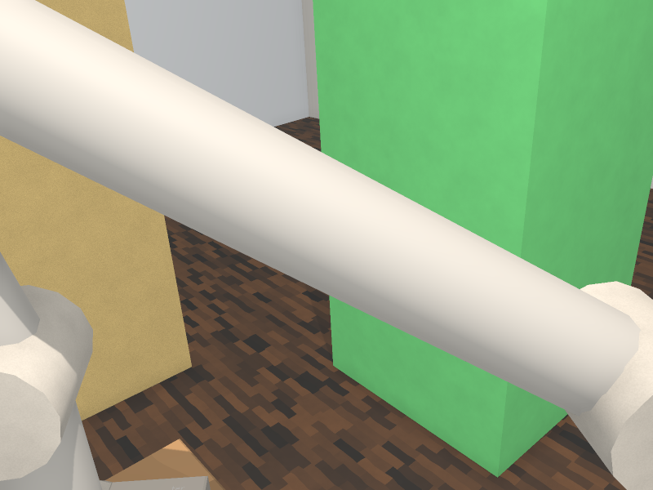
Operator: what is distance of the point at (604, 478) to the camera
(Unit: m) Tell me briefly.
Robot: Approximately 1.359 metres.
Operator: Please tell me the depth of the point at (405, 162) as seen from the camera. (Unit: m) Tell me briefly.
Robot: Approximately 1.272 metres.
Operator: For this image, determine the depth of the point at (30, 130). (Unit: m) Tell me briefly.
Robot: That's 0.228 metres.
